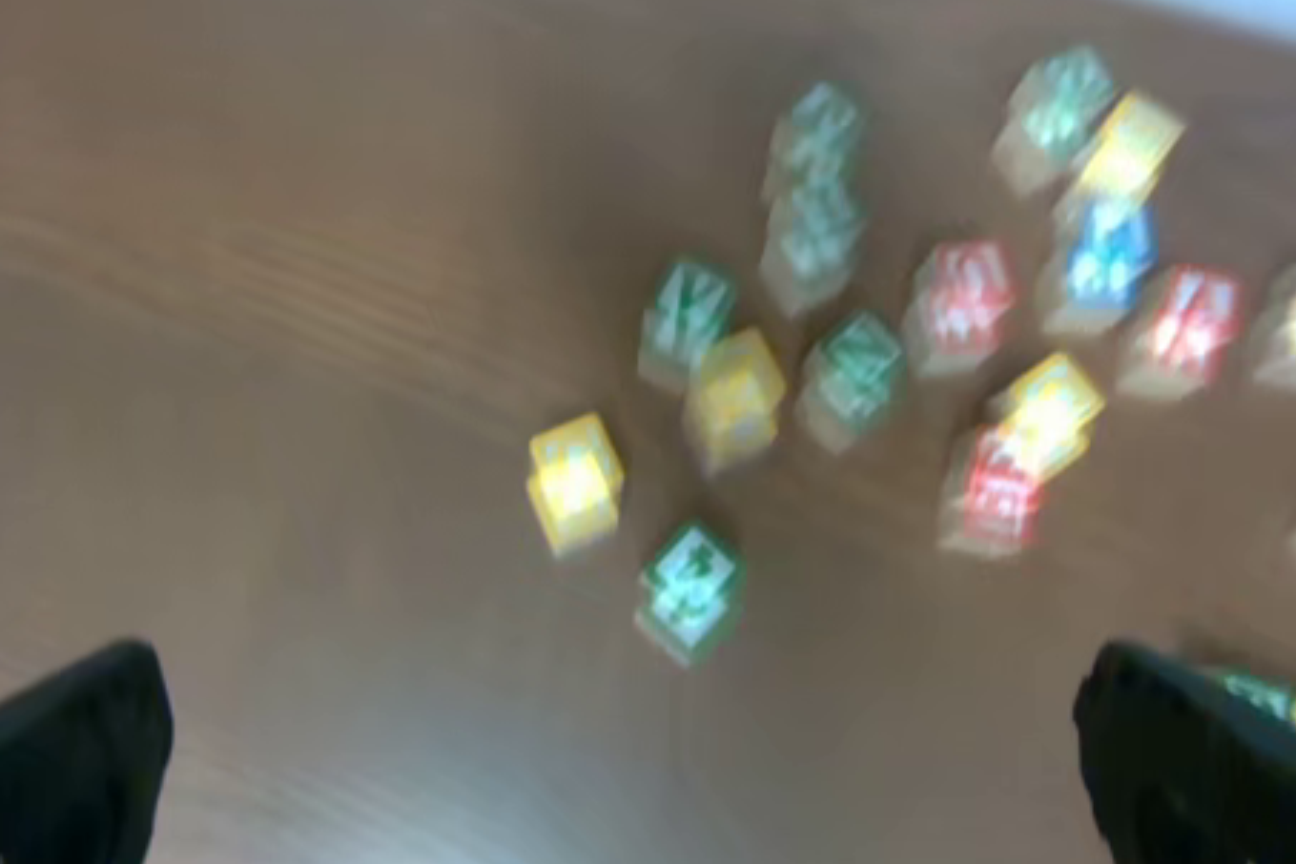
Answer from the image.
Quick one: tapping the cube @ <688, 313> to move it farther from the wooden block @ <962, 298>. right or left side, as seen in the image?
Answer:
right
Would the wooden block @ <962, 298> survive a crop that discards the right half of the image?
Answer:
no
